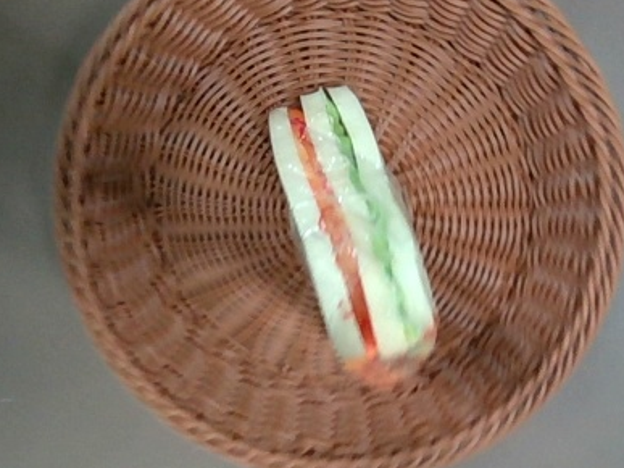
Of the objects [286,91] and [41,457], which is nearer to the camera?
[286,91]

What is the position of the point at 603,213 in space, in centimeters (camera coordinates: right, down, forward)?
(14.5, -1.0, 30.1)

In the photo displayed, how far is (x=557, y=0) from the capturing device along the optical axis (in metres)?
0.336

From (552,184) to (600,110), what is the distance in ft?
0.168

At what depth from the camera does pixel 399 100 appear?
1.108ft

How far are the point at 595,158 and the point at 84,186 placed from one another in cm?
26.0

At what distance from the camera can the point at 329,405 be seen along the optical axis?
373 millimetres

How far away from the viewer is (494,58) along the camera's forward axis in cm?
32.3

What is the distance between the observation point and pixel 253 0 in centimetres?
32.6

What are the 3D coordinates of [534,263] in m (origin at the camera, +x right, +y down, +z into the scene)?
(0.128, 0.017, 0.349)

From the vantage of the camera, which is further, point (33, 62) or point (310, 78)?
point (33, 62)

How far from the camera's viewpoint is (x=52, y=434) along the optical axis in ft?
1.363

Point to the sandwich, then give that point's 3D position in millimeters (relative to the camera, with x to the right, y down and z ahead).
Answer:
[352, 233], at (18, 0, 275)

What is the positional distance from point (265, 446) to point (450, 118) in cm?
21.0

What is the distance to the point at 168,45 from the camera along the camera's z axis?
1.080 feet

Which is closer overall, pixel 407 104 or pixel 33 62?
pixel 407 104

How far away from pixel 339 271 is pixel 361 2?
15.1 centimetres

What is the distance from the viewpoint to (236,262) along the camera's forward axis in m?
0.369
